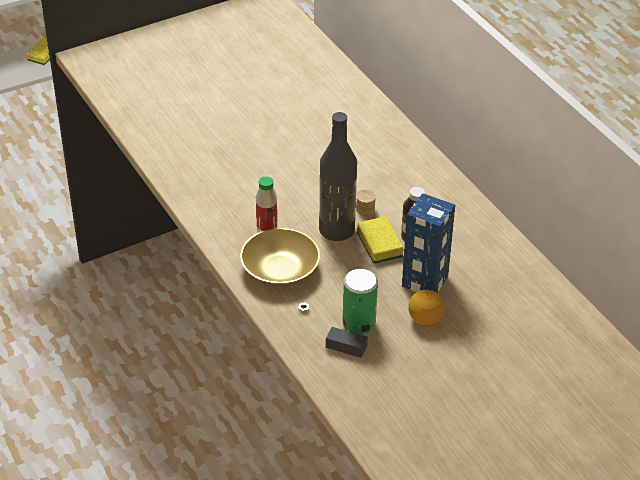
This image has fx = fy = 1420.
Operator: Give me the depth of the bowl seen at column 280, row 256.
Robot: about 294 centimeters
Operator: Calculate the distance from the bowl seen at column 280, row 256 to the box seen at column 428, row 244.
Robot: about 34 centimeters
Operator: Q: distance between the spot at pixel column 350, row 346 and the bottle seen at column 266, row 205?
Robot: about 38 centimeters
